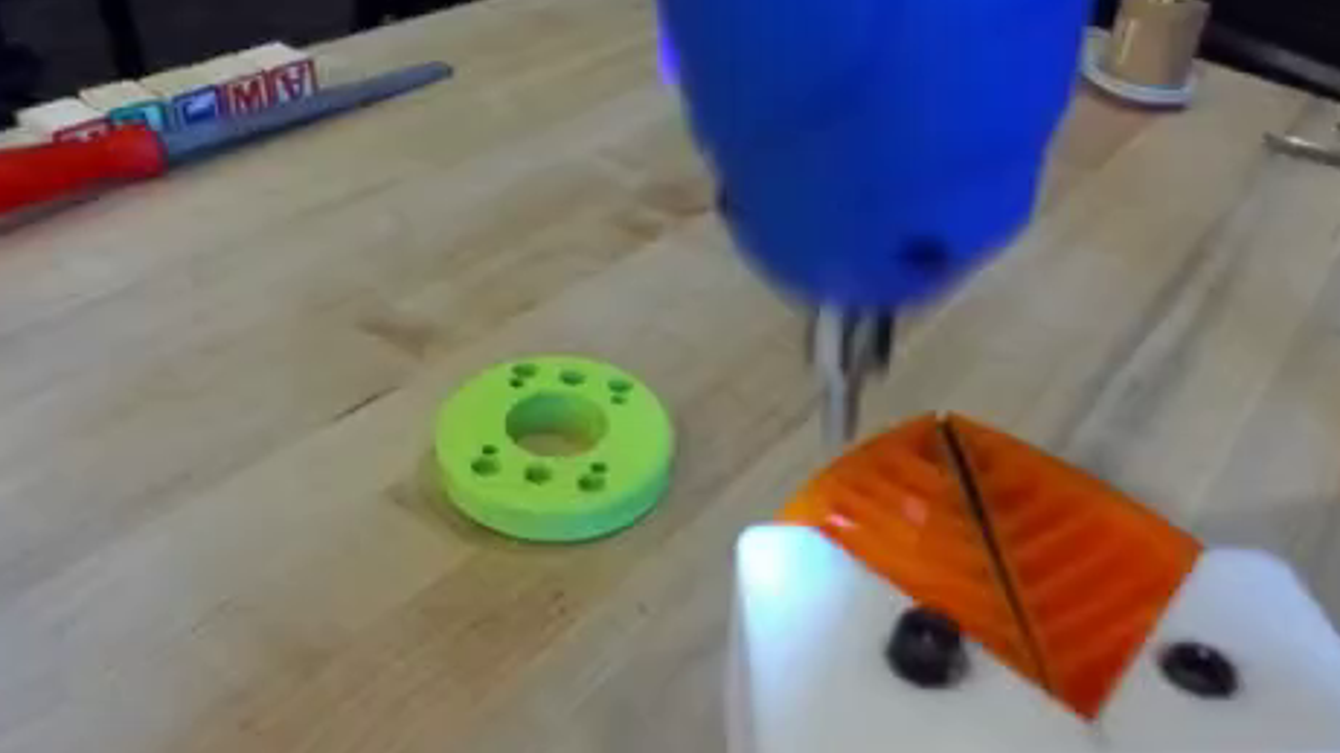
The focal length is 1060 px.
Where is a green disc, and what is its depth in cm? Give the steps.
Location: (550, 437)
Edge pixels: (437, 449), (672, 449)
Size in the image = 672 − 437 = 235 px
Actual size ≈ 8.6 cm
Depth = focal length × actual size / size in the image = 1060 × 8.6 / 235 = 38.8 cm
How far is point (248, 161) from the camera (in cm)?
57.4
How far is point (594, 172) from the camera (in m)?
0.601
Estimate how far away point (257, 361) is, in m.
0.441
